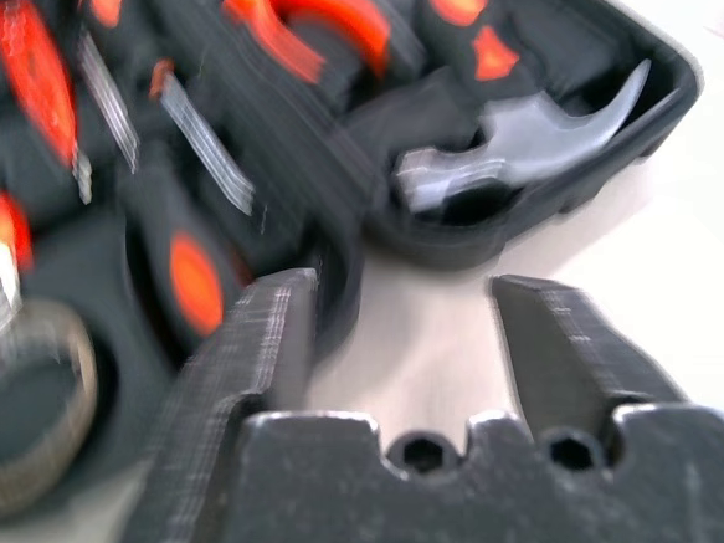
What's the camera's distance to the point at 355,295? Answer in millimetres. 140 mm.
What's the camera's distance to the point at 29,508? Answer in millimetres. 125 mm.
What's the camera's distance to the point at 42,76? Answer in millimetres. 200 mm.
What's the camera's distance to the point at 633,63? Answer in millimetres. 175 mm.
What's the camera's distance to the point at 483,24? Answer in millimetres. 185 mm.
